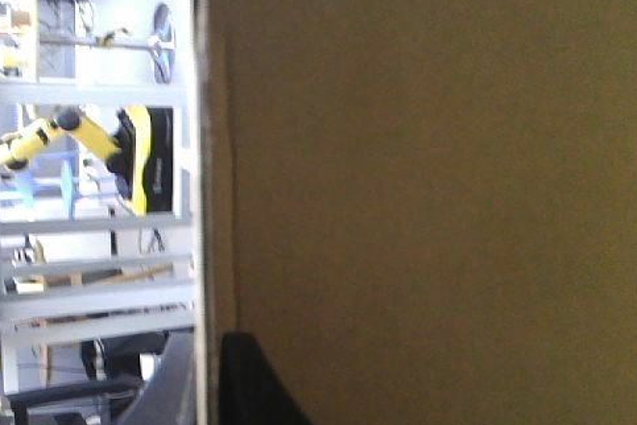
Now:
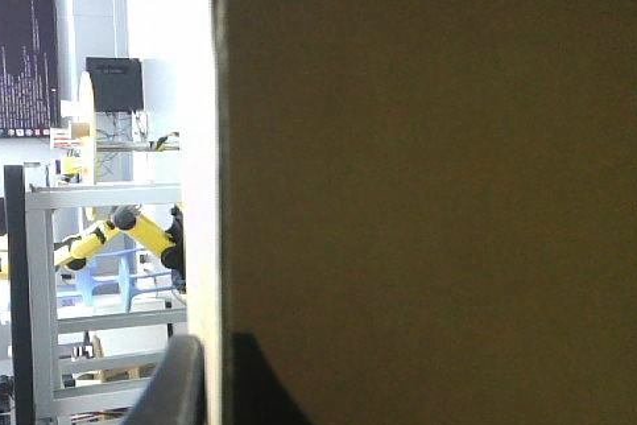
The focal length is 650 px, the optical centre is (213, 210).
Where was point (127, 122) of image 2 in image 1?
[70, 13]
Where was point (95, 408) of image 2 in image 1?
[38, 315]
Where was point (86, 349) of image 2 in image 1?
[27, 252]
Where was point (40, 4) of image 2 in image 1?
out of view
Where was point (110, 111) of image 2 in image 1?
out of view
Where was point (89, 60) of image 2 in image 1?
out of view
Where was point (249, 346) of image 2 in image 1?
on the gripper
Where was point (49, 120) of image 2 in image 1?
out of view
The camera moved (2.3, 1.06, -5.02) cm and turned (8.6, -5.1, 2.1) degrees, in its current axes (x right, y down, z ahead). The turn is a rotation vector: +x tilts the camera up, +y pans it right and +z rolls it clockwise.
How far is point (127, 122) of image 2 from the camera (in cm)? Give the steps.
Same point in image 1: (70, 13)
Lens distortion: small
With the camera's turn undone = (70, 13) rotated by (-8.6, 5.1, -2.1) degrees = (128, 122)
Disparity in x = 128 - 127 = 1 px, too small to triangulate
Depth ≈ 517.9 cm
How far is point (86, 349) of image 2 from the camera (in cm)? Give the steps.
Same point in image 1: (27, 252)
Lens distortion: small
With the camera's turn undone = (27, 252) rotated by (-8.6, 5.1, -2.1) degrees = (88, 356)
Disparity in y = 356 - 349 = 7 px, too small to triangulate
Depth ≈ 329.8 cm
